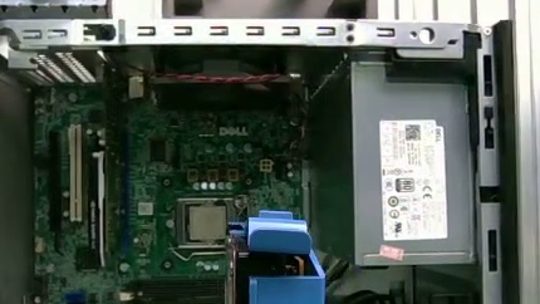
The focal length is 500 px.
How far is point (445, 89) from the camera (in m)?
0.323
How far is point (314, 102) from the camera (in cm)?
44.1
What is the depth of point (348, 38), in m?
0.306
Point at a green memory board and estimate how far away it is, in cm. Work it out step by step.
Location: (142, 185)
Edge pixels: (35, 212), (302, 212)
Span in the image = 302 - 35 = 267 px
Physical span ≈ 24.0 cm
Depth = focal length · physical span / span in the image = 500 · 24.0 / 267 = 44.9 cm
